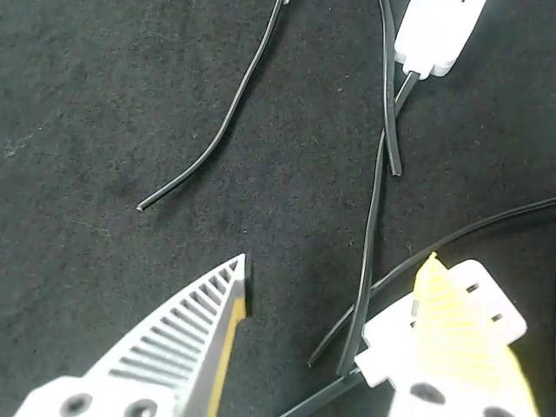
- How much distance separates the camera from the outlet socket @ [495, 300]? Measure in centimetres.
- Close to 14.8 cm.
- camera to the spot at pixel [338, 241] longer than camera to the spot at pixel [466, 314]?
- yes
- The spot at pixel [338, 241] from the outlet socket @ [495, 300], distance? Measure in centimetres.
- 6.2 cm or so.
- For this image, determine the depth of the spot at pixel [334, 227]. Measure in centimetres.
- About 16.9 cm.
- Determine whether the spot at pixel [495, 345] is located at a distance greater than 5.1 cm from the camera.
- yes
- How far is the spot at pixel [323, 354] from me, looking through this camera? Measure in centimetres.
- It's roughly 15.4 cm from the lens.
- What distance is the spot at pixel [227, 392] from the camera at? Measure in centimetres.
- Its depth is about 15.3 cm.
- What's the camera's distance to the spot at pixel [490, 212]? Measure in centimetres.
- I'd say 16.7 cm.
